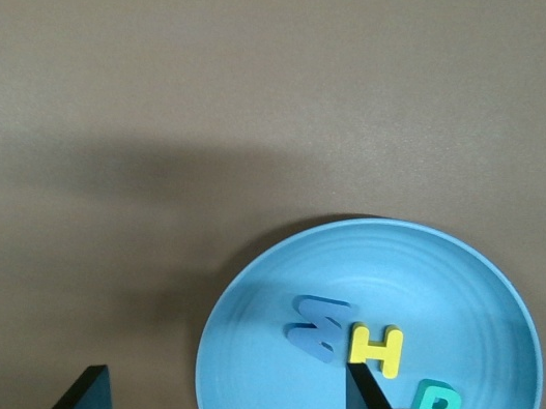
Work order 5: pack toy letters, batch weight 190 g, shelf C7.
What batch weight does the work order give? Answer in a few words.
190 g
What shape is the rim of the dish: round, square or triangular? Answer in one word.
Round
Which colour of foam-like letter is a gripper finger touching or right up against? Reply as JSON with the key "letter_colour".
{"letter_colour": "yellow"}
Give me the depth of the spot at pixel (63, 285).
24.9 centimetres from the camera.
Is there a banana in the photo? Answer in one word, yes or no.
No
